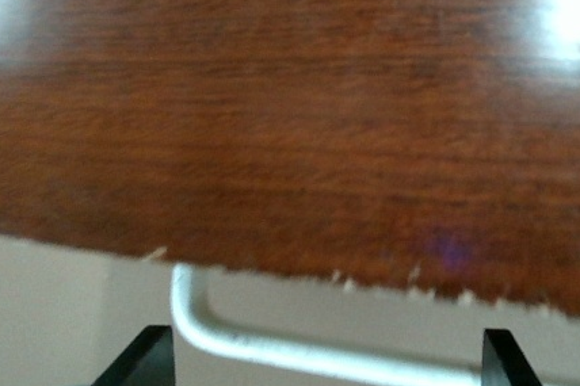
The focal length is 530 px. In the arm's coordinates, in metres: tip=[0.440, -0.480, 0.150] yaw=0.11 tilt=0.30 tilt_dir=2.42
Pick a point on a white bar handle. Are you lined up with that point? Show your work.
White bar handle: at (438, 370)
Spot straight below the gripper: (331, 352)
Error right in the image ≈ 0.034 m
Error up in the image ≈ -0.006 m
Image right, in the arm's axes = (cos(yaw), sin(yaw)) = (cos(0.11), sin(0.11)) = (0.994, 0.110)
Image up, in the arm's axes = (-sin(yaw), cos(yaw)) = (-0.110, 0.994)
Move = error right · image right + error up · image up = 0.034 · (0.994, 0.110) + (-0.006) · (-0.110, 0.994) = (0.034, -0.002) m
Goal = tip + move = (0.440, -0.480) + (0.034, -0.002) = (0.474, -0.482) m
Distance to move = √(0.034² + (-0.002)²) = 0.034 m
Lined up (within 0.02 m)? 0.034 ≥ 0.02, so no
